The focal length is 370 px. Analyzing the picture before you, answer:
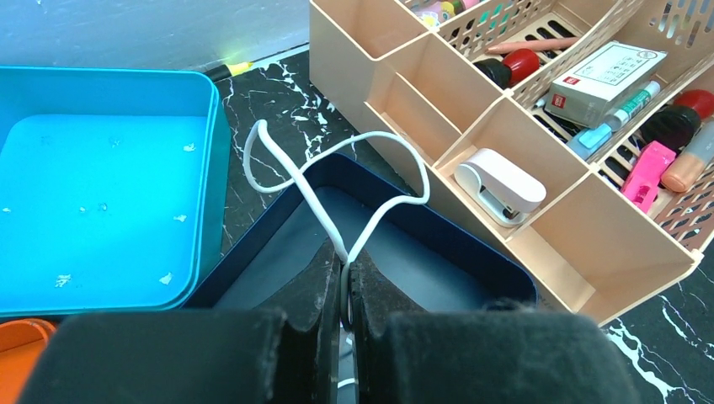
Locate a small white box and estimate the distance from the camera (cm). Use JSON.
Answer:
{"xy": [602, 76], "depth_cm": 34.8}

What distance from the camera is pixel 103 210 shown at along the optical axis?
0.945 feet

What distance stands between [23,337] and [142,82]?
7.76 inches

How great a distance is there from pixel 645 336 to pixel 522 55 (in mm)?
277

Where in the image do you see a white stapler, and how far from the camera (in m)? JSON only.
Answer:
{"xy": [499, 180], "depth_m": 0.268}

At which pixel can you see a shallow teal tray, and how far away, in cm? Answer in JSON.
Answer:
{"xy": [101, 194], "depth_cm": 29.4}

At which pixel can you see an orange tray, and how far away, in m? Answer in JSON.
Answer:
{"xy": [20, 337], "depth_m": 0.224}

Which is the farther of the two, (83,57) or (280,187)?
(83,57)

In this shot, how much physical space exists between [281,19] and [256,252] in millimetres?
244

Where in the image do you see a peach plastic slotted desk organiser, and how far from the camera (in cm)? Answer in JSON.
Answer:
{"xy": [589, 253], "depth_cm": 28.6}

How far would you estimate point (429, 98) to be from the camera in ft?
1.089

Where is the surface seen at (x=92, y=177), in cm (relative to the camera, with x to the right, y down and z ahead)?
(-21.5, -2.3, 29.9)

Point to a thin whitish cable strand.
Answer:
(307, 189)

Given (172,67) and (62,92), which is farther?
(172,67)

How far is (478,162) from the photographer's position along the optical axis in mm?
277

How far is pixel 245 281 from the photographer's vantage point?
27.5 centimetres

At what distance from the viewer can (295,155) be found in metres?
0.332

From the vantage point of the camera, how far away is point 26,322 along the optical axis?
19.9cm

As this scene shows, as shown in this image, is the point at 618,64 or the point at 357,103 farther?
the point at 618,64

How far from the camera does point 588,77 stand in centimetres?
35.0

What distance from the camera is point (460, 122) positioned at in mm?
317

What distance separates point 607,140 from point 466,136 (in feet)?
0.563

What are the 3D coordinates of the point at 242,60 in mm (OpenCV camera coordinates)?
(-112, -150, 373)
